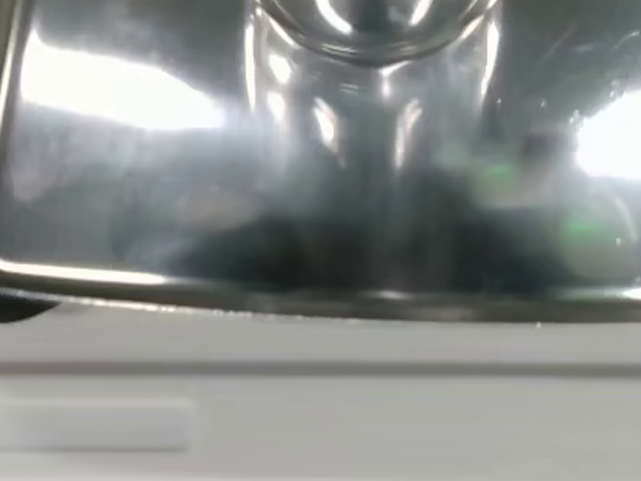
Tell me the distance from the viewpoint to the point at (108, 143). [cm] Just the number.
Answer:
16.1
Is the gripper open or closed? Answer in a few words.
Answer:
Can't tell; no gripper visible.
How much distance separates the camera from pixel (77, 323) in cm? Just the number.
Answer:
16.2
Kindly provide the distance between pixel (504, 369) and the point at (108, 143). [cm] Just the number.
Answer:
7.7
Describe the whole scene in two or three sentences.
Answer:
A shiny, silver metal object with a rounded raised part at the top fills the upper part of the view, with bright lights and faint green patches reflected in it. Below its edge is a blurry white surface with a grey horizontal line and a pale rectangular shape at the lower left. A small dark shape shows at the left edge, just under the metal.
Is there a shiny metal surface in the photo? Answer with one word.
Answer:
Yes
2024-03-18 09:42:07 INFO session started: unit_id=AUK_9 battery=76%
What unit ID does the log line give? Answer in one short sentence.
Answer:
The unit ID is AUK_9.
Say the depth of pixel (504, 369). [cm] Just the number.
Answer:
15.8
